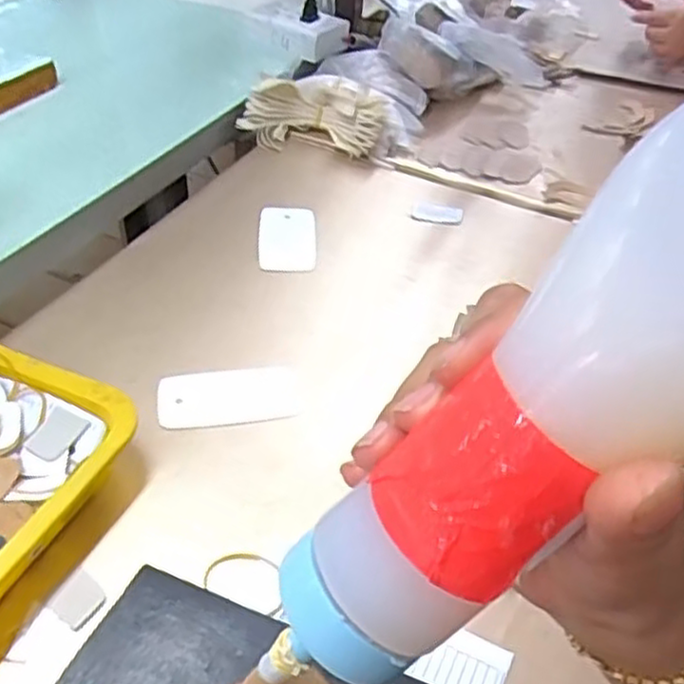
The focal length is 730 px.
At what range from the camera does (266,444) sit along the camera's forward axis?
1.653ft

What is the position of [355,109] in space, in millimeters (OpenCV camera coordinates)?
(15, -257, 812)

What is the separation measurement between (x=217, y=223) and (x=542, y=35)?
2.161ft

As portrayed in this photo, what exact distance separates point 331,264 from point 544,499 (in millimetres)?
522

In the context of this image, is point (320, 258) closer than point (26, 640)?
No

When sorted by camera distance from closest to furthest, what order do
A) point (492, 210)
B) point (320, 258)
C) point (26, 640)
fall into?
1. point (26, 640)
2. point (320, 258)
3. point (492, 210)

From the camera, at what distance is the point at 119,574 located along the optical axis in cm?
42.4

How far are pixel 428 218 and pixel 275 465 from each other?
13.72 inches

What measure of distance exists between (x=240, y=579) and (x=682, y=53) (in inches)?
36.62

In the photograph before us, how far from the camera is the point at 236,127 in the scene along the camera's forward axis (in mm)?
809

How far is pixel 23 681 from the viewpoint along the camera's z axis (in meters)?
0.376

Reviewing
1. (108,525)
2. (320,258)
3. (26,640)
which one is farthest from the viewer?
(320,258)

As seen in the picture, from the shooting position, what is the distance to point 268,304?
0.616 metres

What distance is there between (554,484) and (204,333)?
45.9 cm

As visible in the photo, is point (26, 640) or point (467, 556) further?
point (26, 640)

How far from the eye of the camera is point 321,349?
1.889 ft

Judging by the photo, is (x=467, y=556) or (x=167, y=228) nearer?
(x=467, y=556)

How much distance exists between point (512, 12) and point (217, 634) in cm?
103.5

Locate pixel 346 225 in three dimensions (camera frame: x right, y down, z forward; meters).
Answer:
(0.004, -0.114, 0.719)

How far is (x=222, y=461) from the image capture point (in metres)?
0.493

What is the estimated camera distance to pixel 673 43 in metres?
0.982

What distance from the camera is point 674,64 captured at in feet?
3.298

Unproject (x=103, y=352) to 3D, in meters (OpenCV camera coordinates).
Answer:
(-0.184, 0.008, 0.564)
